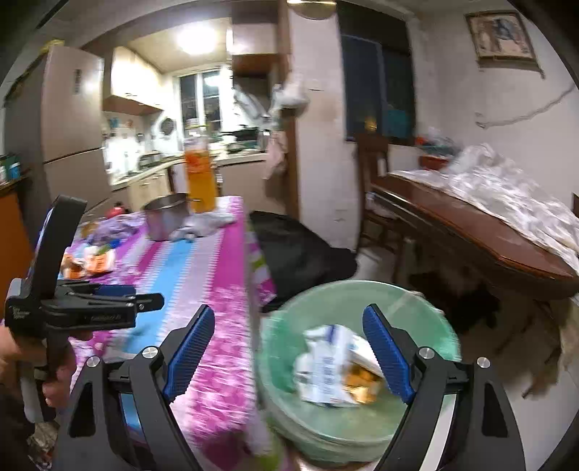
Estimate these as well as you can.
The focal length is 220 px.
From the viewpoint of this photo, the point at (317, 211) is 167.0 centimetres away.
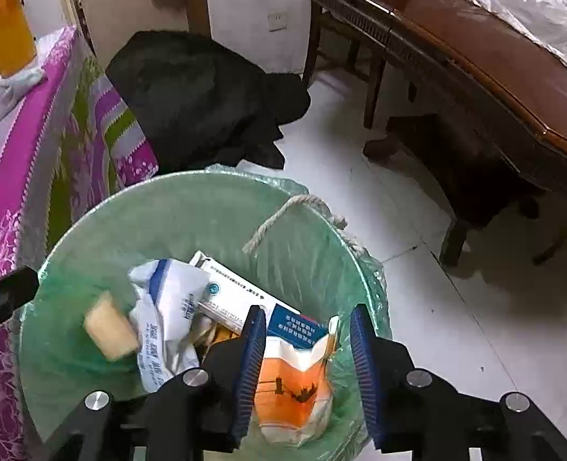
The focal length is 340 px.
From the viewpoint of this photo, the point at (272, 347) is 25.0 centimetres away.
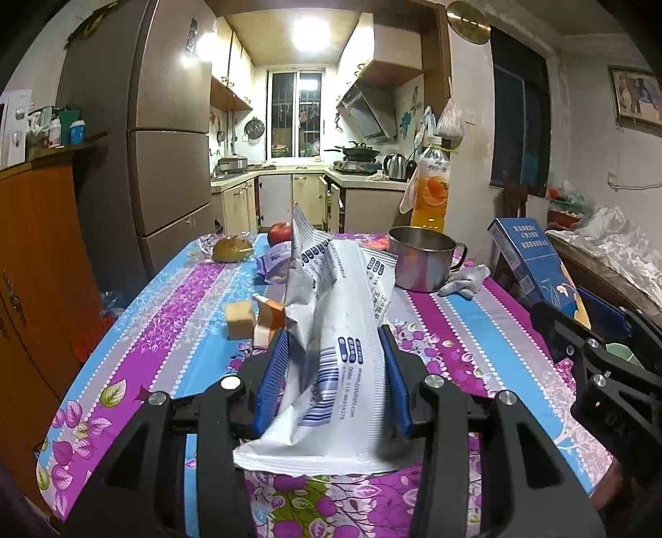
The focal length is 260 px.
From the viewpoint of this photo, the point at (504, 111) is 122.0 centimetres away.
